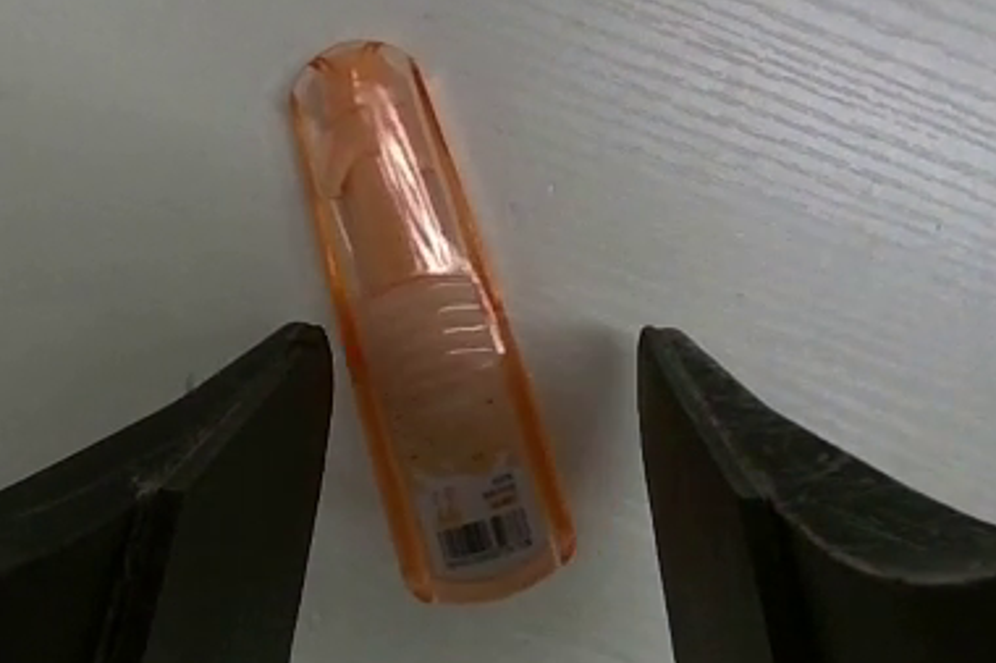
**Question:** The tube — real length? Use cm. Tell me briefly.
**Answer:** About 8.4 cm.

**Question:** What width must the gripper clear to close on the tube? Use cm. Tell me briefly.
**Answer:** About 2.5 cm across.

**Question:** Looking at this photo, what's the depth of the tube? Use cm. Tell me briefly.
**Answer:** 14.8 cm or so.

